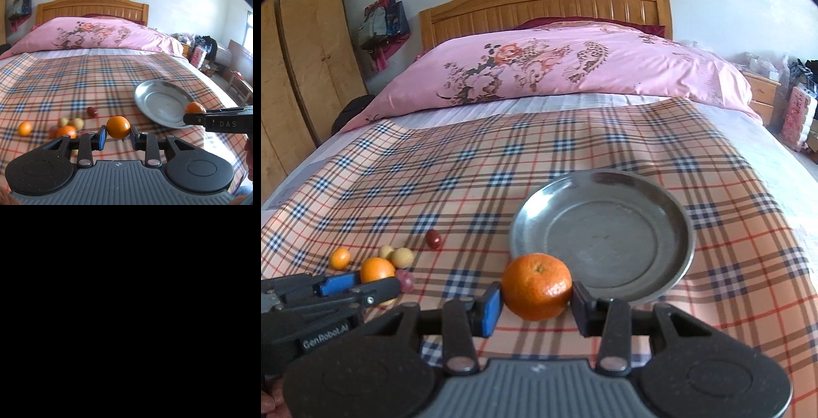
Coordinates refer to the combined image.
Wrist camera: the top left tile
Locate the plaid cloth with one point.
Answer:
(79, 75)

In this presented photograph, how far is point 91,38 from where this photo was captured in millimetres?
723

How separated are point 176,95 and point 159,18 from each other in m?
2.106

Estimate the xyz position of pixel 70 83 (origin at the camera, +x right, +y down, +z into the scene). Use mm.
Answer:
(-173, -58, 385)

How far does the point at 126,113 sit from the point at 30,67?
56.5 centimetres

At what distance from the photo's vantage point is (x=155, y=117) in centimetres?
29.5

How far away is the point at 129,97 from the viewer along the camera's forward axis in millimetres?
354

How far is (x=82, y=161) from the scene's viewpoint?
0.060m

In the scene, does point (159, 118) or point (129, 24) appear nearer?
point (159, 118)

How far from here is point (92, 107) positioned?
281 mm

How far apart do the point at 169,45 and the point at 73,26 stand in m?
0.858

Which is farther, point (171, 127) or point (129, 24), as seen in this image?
point (129, 24)

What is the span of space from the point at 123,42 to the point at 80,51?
1.035 ft

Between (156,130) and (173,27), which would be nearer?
(156,130)

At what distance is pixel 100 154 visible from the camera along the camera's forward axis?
20.8cm

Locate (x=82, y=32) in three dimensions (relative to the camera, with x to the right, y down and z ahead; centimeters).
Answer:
(-26.4, -47.6, 70.1)

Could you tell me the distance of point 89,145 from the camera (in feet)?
0.261

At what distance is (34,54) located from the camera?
62.6 centimetres
